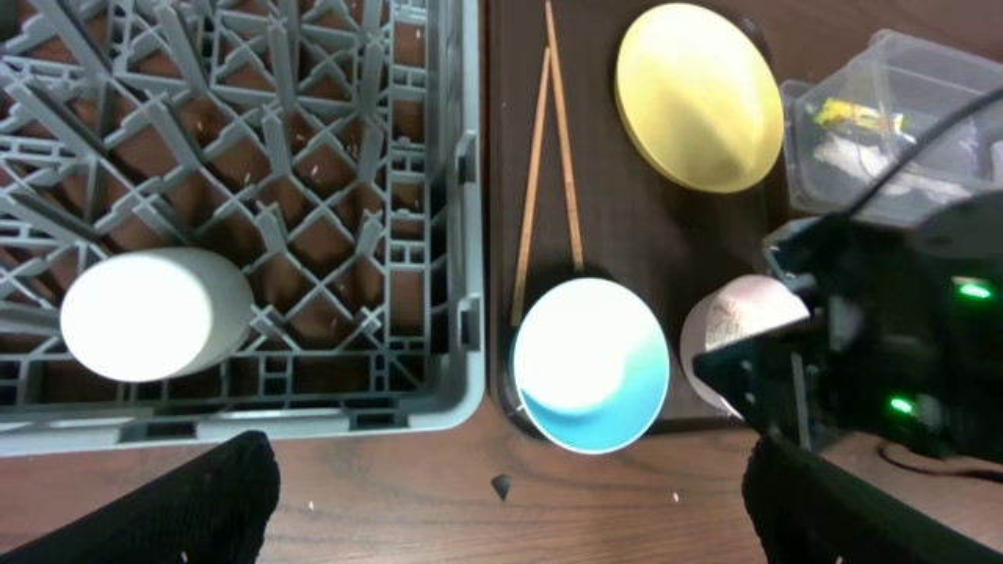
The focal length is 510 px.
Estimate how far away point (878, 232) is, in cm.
24.2
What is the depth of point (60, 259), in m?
0.291
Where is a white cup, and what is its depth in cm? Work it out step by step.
Location: (154, 314)
Edges: (149, 252), (165, 377)
Size in the image = sqrt((165 - 149)^2 + (377 - 252)^2) = 126 px
Real size ≈ 5.6 cm
Depth = focal length * real size / size in the image = 510 * 5.6 / 126 = 22.7 cm
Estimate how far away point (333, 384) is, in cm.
32.6
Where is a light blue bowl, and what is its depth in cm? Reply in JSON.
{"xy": [590, 350], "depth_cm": 39.3}
